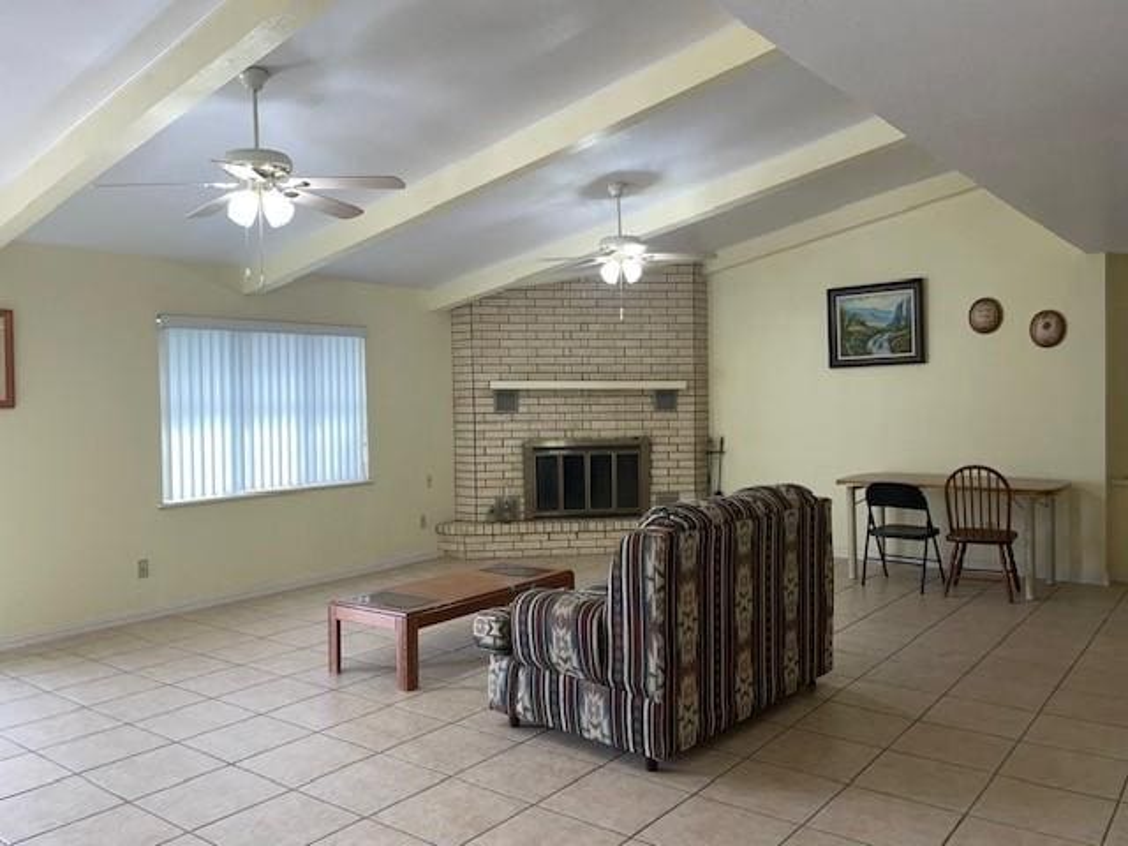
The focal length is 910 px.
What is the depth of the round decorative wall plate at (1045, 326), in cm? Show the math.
Endpoints: (1047, 309), (1047, 348)
Real size ≈ 27.6 cm
Size in pixels = 348 - 309 = 39 px
Depth = focal length * real size / size in pixels = 910 * 27.6 / 39 = 644.0 cm
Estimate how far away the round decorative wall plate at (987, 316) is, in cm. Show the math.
Endpoints: (985, 296), (985, 335)
Real size ≈ 27.8 cm
Size in pixels = 335 - 296 = 39 px
Depth = focal length * real size / size in pixels = 910 * 27.8 / 39 = 648.7 cm
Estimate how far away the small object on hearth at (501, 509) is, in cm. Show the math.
Endpoints: (486, 513), (521, 513)
Real size ≈ 30.7 cm
Size in pixels = 521 - 486 = 35 px
Depth = focal length * real size / size in pixels = 910 * 30.7 / 35 = 798.2 cm
